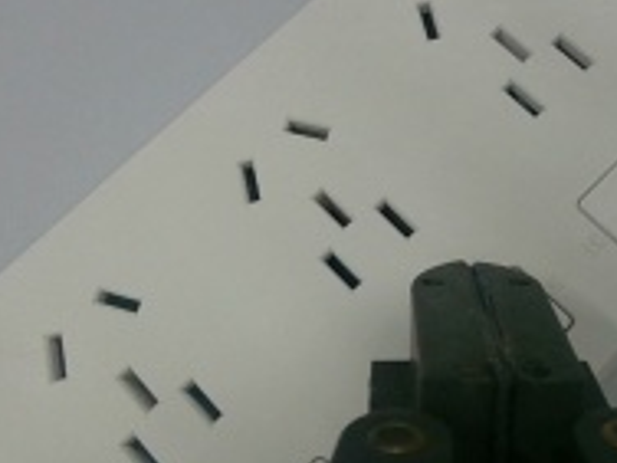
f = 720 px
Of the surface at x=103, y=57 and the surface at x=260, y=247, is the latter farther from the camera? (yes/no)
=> no
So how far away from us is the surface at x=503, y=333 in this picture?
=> Around 8 cm.
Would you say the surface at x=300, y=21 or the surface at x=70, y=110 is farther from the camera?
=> the surface at x=70, y=110
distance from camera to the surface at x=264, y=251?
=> The surface at x=264, y=251 sits about 13 cm away.
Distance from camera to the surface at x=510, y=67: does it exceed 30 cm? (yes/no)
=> no
